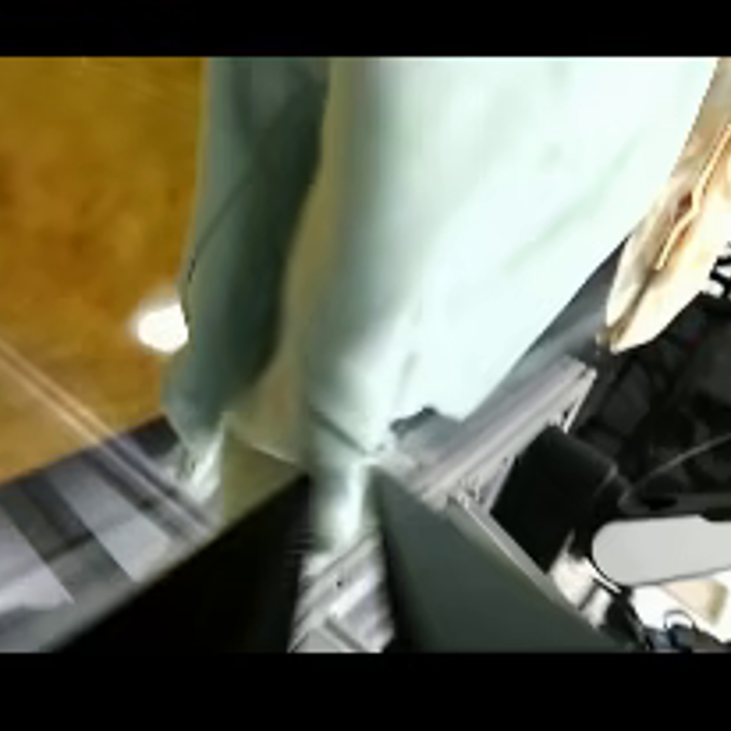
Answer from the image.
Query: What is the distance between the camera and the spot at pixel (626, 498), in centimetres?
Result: 73.2 cm
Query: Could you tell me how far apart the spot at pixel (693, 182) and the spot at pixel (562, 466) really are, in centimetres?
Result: 33.2 cm
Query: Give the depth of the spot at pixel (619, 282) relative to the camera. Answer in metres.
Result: 0.855 m
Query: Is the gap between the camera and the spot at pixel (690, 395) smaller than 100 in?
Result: yes
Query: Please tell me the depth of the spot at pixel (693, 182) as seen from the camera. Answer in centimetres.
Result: 85.9 cm
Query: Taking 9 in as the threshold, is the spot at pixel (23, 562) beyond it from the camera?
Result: yes
